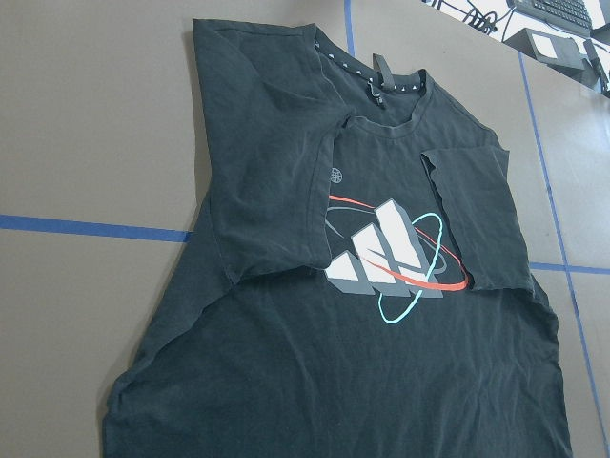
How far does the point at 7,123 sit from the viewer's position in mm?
324

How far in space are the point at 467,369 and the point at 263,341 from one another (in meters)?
0.260

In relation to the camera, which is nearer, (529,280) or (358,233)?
(358,233)

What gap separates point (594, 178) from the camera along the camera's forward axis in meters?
0.830

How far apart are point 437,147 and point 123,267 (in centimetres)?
42.7

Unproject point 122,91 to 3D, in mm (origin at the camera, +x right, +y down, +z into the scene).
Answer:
(-156, -120, 379)

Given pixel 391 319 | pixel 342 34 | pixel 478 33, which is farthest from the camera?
pixel 478 33

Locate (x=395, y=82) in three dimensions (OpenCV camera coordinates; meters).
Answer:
(0.117, -0.194, 0.578)

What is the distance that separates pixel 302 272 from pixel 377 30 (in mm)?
367

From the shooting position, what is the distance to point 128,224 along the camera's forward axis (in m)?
0.352

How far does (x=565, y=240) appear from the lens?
71.4 centimetres

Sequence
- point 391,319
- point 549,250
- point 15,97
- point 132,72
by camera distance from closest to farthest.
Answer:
1. point 15,97
2. point 132,72
3. point 391,319
4. point 549,250

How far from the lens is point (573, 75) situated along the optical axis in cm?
105.8

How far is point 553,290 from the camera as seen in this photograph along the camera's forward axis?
0.658m

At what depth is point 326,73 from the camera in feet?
1.694

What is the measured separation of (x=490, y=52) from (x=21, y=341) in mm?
771

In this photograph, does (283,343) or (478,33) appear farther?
(478,33)

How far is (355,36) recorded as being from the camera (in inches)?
22.32

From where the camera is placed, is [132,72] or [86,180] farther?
[132,72]

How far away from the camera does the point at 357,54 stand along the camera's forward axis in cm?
56.0

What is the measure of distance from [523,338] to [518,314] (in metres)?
0.031

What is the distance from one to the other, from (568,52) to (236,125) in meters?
0.969

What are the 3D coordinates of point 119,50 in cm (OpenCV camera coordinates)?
(-16.3, -15.9, 38.7)
